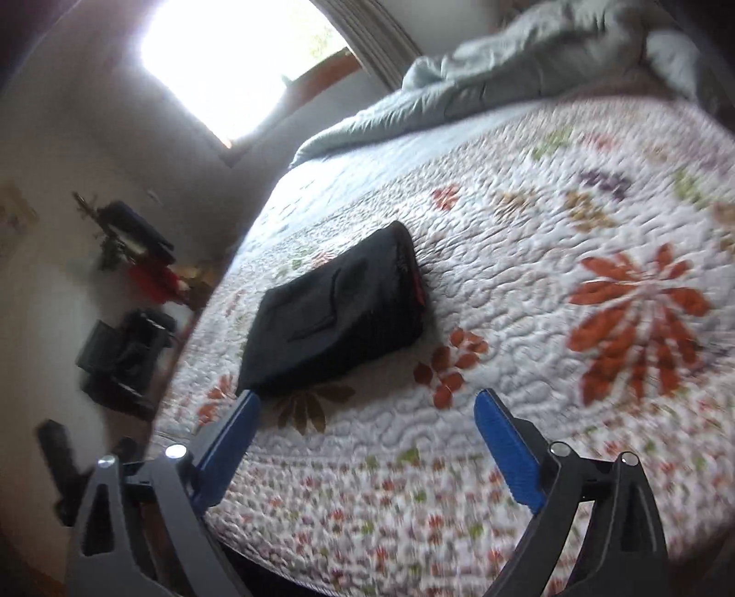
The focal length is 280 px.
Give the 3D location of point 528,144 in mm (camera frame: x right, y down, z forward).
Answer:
(277, -288, 361)

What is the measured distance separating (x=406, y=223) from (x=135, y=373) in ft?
6.137

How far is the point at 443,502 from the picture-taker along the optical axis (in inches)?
7.04

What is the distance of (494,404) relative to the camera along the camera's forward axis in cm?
9.9

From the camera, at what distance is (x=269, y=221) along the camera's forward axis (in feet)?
3.341

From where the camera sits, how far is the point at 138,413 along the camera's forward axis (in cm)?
136.7

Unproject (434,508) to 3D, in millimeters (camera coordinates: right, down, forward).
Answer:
(53, 155, 179)

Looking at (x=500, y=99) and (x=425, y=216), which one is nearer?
(x=425, y=216)

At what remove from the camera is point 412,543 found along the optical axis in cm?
16.6

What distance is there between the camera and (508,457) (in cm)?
7.9

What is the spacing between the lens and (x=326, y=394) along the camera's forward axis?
0.312 metres

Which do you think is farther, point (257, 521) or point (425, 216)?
point (425, 216)

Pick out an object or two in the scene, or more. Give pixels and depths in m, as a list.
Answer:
- pants [339, 312]: 0.308 m

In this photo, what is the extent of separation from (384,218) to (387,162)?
319mm

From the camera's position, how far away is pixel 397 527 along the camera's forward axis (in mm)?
182

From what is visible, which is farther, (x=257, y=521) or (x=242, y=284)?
(x=242, y=284)

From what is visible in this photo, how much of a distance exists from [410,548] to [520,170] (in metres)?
0.479

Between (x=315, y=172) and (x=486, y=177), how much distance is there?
91.1 centimetres
